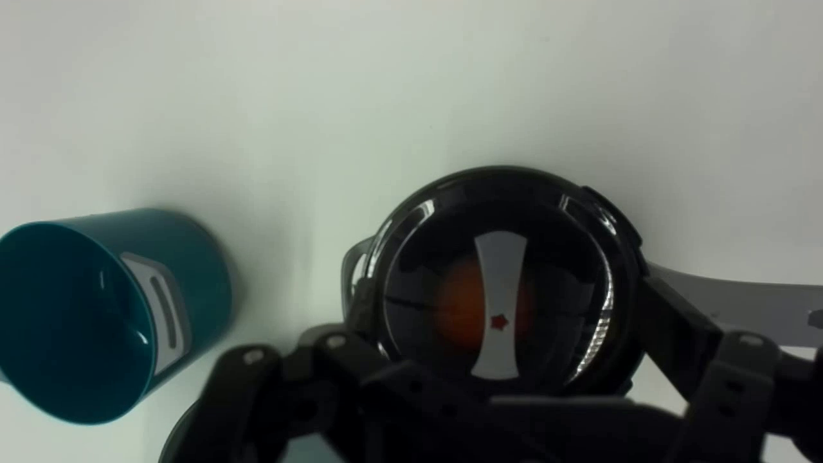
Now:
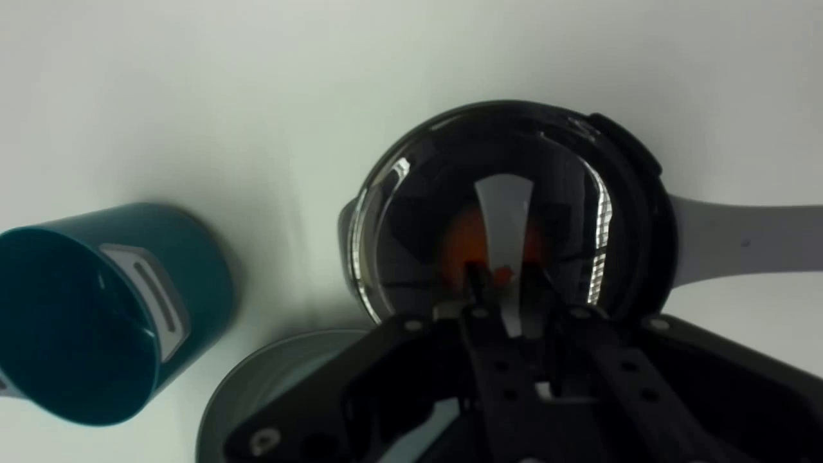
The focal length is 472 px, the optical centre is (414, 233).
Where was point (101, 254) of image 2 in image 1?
[120, 261]
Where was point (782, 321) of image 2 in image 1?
hidden
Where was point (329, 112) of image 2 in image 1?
[352, 153]
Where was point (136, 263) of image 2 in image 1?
[153, 278]
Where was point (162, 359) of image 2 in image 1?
[156, 371]
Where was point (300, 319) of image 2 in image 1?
[292, 341]
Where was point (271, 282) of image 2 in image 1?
[269, 302]
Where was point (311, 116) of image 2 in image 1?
[334, 153]
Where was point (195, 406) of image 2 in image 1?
[172, 409]
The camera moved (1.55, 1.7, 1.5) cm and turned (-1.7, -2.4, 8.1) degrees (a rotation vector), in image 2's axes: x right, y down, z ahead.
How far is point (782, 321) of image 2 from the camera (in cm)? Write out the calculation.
Same point in image 1: hidden, so can't triangulate
Depth by eye ≈ 24.6 cm
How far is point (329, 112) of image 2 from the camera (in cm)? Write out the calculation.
Same point in image 1: (352, 153)
Lens distortion: small
Without the rotation = (352, 153) rotated by (1.7, 2.4, -8.1) degrees = (360, 147)
Shift in y = 147 - 112 = 35 px
Pixels from centre = 147 - 233 = -86 px
Depth = (focal length * move down - pixels from centre * move ahead) / shift = (472 * 1.7 - (-86) * 1.5) / 35 = (802.4 - (-129)) / 35 = 931.4 / 35 = 26.6 cm
